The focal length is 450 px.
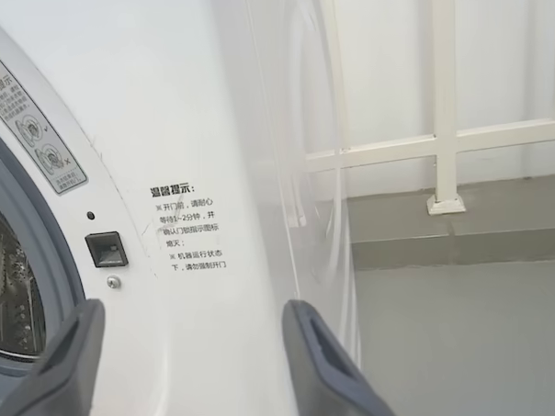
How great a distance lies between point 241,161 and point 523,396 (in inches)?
27.49

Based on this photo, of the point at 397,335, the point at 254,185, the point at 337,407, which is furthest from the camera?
the point at 397,335

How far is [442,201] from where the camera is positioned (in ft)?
3.540

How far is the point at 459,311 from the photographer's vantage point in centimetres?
90.4

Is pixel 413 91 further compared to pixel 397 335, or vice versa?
pixel 413 91

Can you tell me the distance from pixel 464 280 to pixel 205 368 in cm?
83.8

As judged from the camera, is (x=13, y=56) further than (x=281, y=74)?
No

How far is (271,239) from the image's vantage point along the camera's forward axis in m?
0.230

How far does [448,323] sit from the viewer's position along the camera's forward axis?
880 millimetres

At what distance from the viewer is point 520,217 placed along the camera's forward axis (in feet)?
3.377

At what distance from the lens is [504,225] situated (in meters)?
1.010

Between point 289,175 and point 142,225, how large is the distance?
0.096m

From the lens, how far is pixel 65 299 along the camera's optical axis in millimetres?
271

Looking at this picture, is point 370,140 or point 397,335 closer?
point 397,335

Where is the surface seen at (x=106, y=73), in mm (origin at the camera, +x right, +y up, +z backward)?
(-74, 59, -191)

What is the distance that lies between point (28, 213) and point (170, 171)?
0.112 meters

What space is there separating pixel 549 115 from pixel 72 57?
1.030 m

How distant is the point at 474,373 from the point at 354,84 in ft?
1.952

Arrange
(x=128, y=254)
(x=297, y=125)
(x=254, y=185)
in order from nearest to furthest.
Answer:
1. (x=254, y=185)
2. (x=128, y=254)
3. (x=297, y=125)

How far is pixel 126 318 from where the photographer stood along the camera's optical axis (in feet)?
0.892

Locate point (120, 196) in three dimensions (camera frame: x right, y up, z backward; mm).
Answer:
(-76, 6, -215)

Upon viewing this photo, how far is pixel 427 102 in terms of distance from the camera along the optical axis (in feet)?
3.325

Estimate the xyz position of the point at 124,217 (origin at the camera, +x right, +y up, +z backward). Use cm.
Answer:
(-8.4, -0.5, -24.0)
